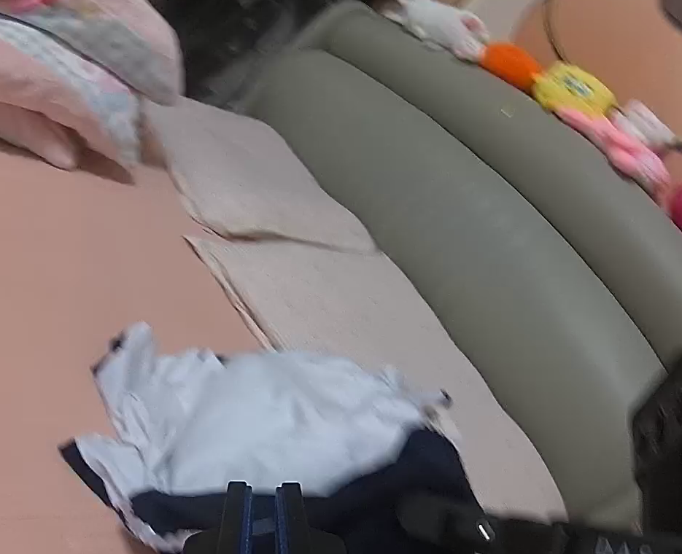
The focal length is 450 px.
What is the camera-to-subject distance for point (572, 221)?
819 mm

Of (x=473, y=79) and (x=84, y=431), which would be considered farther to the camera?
(x=473, y=79)

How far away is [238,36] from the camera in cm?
198.9

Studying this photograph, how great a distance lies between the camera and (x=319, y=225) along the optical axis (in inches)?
35.61

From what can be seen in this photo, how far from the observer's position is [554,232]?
84.2cm

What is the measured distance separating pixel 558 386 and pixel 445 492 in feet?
2.13

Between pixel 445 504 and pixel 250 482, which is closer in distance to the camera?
pixel 445 504

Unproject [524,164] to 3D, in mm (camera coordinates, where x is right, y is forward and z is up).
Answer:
(399, 898, 257)

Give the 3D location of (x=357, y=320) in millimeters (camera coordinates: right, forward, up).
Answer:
(25, 697, -67)

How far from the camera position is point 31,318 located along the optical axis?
36.4cm

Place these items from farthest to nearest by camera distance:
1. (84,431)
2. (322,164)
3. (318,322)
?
(322,164) > (318,322) > (84,431)

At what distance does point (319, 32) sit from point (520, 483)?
1.41 meters

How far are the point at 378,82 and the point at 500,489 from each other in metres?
1.08

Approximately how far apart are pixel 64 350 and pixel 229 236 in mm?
418

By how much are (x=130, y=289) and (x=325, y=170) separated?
0.75 meters

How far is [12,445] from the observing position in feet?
0.84

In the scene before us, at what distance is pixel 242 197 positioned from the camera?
81.4 cm

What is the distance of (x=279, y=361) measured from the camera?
0.44 m

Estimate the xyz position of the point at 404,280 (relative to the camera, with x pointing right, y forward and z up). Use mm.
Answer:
(127, 896, -4)

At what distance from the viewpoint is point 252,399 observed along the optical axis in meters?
0.36

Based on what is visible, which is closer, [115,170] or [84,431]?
[84,431]

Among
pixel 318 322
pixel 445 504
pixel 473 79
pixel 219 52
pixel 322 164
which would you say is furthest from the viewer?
pixel 219 52

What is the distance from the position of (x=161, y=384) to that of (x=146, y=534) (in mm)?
155
